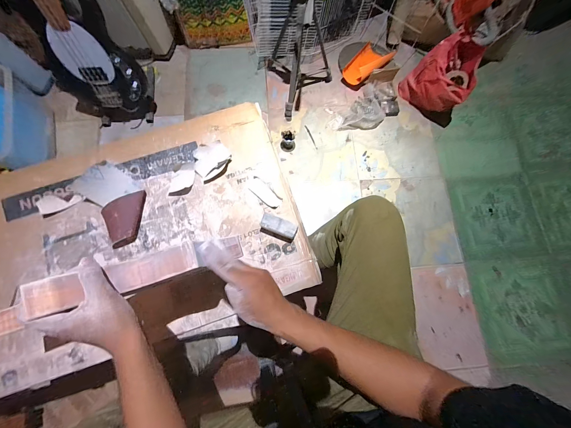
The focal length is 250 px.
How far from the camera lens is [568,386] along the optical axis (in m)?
0.972

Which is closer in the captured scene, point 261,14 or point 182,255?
point 182,255

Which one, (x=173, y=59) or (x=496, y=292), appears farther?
(x=173, y=59)

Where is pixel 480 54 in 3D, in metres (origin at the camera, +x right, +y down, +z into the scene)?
(0.753, -0.614, 0.951)

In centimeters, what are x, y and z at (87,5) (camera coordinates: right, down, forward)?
(-63.3, -66.5, 78.6)

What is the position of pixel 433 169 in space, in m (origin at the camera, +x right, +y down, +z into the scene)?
(0.681, -0.206, 1.134)

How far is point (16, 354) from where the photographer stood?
0.570 metres

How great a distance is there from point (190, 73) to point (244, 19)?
358mm

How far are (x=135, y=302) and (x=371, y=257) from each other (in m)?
0.556

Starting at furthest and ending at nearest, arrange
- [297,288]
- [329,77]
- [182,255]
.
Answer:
[329,77]
[297,288]
[182,255]

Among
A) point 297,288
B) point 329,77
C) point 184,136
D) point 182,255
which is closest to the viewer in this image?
point 182,255

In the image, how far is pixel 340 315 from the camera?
0.486 m

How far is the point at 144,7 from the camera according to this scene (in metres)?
1.046

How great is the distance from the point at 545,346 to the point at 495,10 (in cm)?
149.7

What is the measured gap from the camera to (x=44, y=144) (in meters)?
1.095

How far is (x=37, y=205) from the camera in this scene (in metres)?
0.625

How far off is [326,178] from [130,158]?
0.769 m

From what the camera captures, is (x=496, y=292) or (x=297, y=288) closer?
(x=297, y=288)

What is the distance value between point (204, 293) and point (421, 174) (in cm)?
102.9

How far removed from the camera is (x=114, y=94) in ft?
3.286

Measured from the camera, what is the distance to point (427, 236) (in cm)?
105.1

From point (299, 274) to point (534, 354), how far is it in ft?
3.690

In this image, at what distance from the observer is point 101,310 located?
308mm
